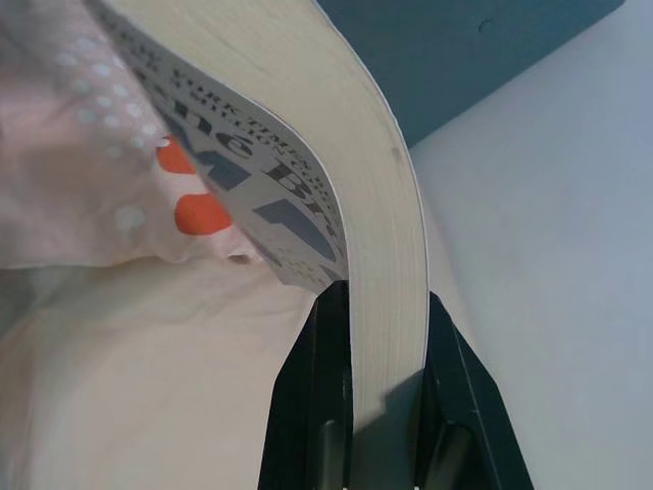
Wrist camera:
Depth to the surface at column 287, row 374, please. (in cm) Format: JSON
Answer:
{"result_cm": 6.9}
What's the depth to the page block @ column 347, row 184 in cm? Format: JSON
Answer:
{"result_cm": 7.5}
In three-dimensional space, how far apart are the surface at column 438, row 369 and the page block @ column 347, row 184 in cm? Format: JSON
Answer:
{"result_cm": 3.5}
Report the depth value at the surface at column 438, row 369. (in cm) Format: JSON
Answer:
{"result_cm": 6.8}
What's the depth to the surface at column 315, row 363 in cm? Format: JSON
Answer:
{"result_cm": 7.0}
Is the surface at column 118, row 387 nearer the camera than the surface at column 201, row 49 is? Format: JSON
Answer:
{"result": false}
If I'm looking through this camera, how far away is the surface at column 502, row 455 in cm? Format: JSON
Answer:
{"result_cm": 5.9}
